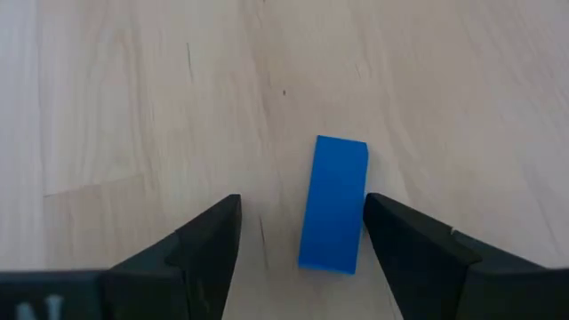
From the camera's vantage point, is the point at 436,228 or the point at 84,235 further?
the point at 84,235

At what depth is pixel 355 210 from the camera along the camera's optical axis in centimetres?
10.2

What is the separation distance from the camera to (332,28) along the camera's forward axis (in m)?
0.122

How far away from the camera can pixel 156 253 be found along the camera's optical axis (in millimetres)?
62

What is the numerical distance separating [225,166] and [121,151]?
0.141 feet

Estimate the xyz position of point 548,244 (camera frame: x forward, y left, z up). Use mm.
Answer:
(101, -95, -30)

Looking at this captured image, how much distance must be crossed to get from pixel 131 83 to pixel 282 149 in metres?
0.071

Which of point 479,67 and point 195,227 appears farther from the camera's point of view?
point 479,67

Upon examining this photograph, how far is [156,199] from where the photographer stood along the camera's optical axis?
0.361 ft

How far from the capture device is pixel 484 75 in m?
0.116

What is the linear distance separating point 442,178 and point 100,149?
134mm

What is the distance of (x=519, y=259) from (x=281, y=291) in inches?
2.75

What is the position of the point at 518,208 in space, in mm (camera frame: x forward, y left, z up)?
(104, -87, -18)

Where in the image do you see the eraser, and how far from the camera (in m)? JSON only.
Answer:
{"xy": [333, 204], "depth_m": 0.103}

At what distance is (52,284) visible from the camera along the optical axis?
0.033 meters

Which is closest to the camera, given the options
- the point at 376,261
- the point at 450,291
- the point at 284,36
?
the point at 450,291

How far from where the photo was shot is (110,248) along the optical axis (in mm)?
107

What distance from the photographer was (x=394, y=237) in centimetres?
8.8
